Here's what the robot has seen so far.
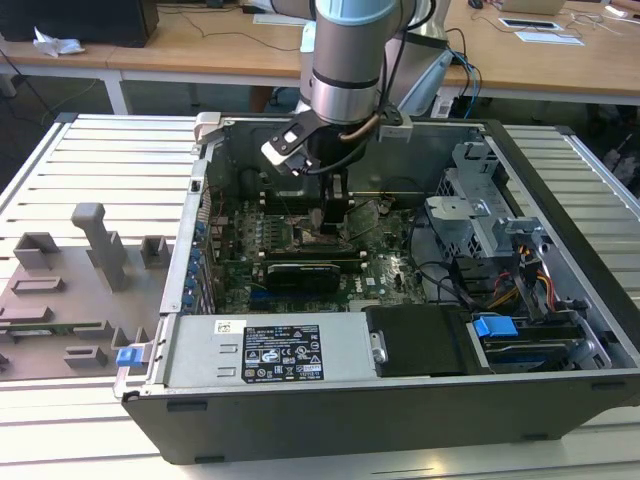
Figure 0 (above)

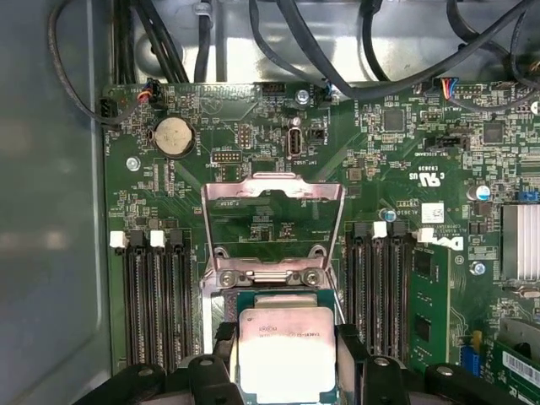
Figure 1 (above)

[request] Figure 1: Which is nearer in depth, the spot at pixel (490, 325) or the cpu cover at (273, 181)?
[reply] cpu cover at (273, 181)
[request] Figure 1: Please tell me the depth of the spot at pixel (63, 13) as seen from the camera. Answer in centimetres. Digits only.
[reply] 15.1
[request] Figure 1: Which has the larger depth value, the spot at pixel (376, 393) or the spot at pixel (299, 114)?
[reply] spot at pixel (299, 114)
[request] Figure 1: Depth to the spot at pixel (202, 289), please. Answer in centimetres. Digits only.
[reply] 18.6
